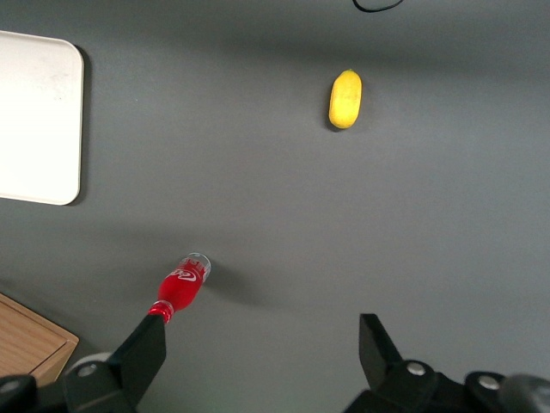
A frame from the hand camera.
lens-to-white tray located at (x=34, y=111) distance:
21 inches.
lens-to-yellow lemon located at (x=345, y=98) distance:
20 inches.
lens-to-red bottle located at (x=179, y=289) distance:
18 inches.
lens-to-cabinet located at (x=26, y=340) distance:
22 inches.
